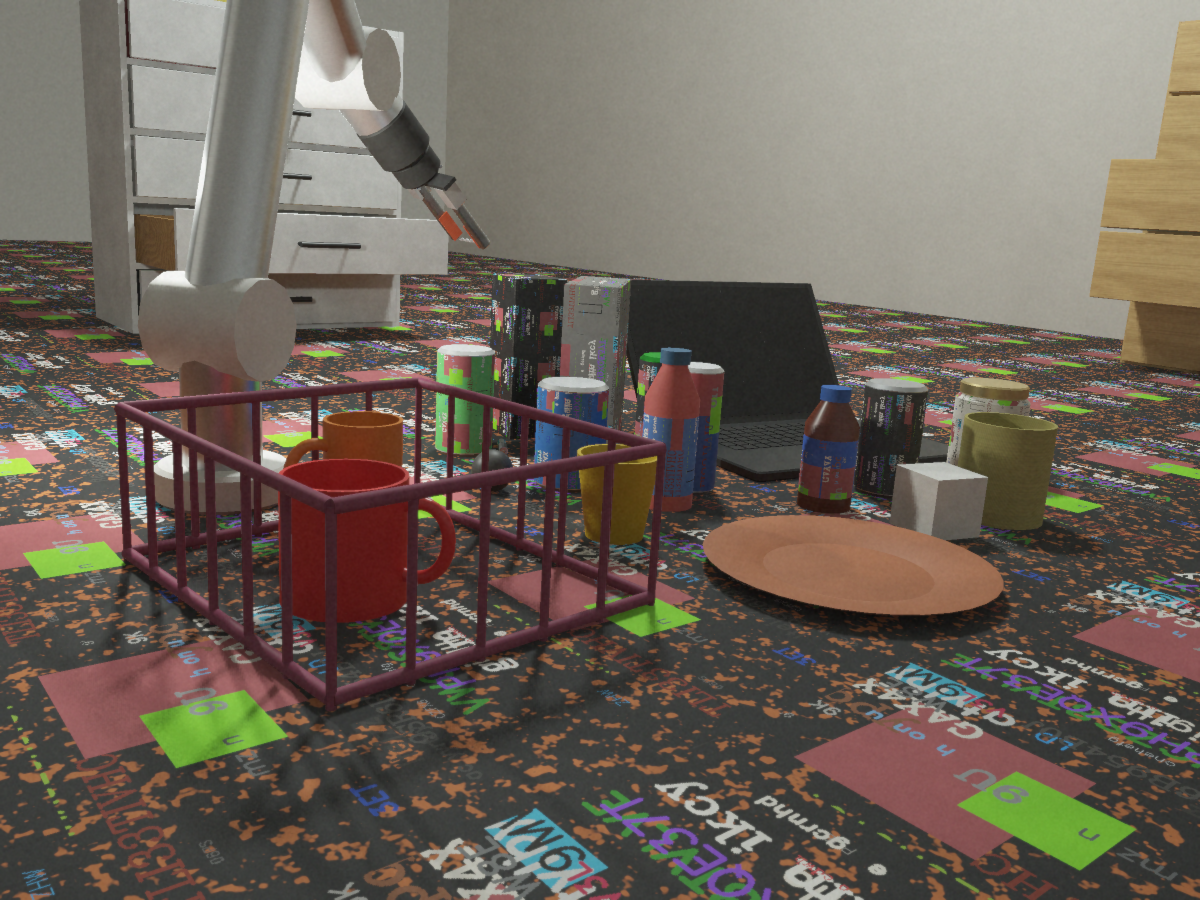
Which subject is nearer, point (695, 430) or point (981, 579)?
point (981, 579)

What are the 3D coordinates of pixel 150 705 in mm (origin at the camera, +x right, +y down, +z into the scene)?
(-253, 144, 577)

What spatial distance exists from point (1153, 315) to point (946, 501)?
1.770 metres

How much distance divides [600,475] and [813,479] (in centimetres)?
26.6

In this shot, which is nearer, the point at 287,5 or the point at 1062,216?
the point at 287,5

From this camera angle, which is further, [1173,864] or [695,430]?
[695,430]

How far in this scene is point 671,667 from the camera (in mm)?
665

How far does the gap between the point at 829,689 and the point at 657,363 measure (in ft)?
1.722

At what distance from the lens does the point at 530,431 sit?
1.292 metres

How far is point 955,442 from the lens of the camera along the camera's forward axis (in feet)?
4.056

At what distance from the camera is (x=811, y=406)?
147.9 centimetres

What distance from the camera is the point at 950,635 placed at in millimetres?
745

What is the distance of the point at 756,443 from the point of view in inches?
50.49

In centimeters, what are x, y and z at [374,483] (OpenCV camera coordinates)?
(-16.9, 2.5, 76.9)

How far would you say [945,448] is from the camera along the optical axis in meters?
1.324

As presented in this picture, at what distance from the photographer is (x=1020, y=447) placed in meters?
1.002

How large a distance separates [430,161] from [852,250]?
2734mm
